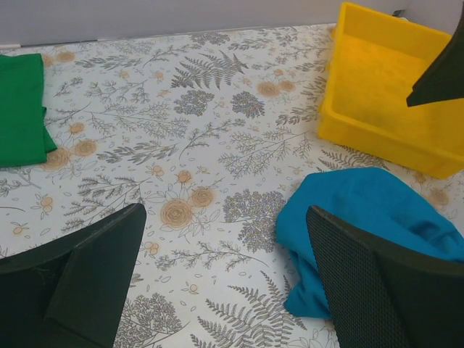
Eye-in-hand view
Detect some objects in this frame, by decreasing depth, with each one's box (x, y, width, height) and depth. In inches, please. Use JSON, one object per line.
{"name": "yellow plastic bin", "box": [318, 3, 146, 175], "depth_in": 24.3}
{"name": "green cloth", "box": [0, 54, 57, 113], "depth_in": 14.4}
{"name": "blue cloth", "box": [276, 167, 188, 151], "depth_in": 13.7}

